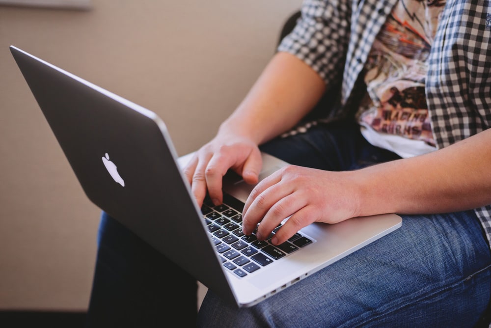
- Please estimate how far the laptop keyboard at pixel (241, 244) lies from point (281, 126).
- From the laptop keyboard at pixel (241, 244) to point (281, 126) it is 319 millimetres.
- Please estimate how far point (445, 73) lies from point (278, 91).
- From point (445, 73) to point (278, 91) it is 262 millimetres.
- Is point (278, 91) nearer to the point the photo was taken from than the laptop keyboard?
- No.
